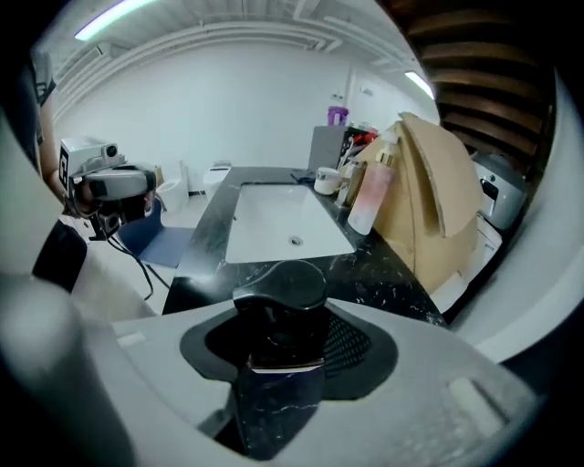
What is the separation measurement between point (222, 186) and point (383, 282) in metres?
0.617

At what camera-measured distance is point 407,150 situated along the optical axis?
209mm

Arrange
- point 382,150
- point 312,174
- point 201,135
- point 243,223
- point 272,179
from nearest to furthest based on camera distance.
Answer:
point 382,150 < point 243,223 < point 272,179 < point 312,174 < point 201,135

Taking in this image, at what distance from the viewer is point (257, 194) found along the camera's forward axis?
515 millimetres

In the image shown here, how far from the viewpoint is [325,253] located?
0.987 ft

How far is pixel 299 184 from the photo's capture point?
612mm

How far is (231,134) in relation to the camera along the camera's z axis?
71.59 inches

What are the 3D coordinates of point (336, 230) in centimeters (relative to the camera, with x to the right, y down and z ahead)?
(13.0, -0.3, 37.6)

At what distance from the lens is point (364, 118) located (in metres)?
1.876

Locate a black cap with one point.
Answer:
(279, 290)

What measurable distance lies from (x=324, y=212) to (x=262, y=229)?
0.720ft

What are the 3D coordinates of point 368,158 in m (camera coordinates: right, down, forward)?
(0.225, -0.210, 0.339)

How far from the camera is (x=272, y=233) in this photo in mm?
335

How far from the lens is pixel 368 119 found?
6.215ft

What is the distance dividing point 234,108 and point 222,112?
204 millimetres

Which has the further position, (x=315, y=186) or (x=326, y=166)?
(x=326, y=166)

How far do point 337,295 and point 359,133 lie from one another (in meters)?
0.820

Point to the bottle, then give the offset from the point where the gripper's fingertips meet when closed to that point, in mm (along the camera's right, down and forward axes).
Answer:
(370, 197), offset (207, -136, 200)
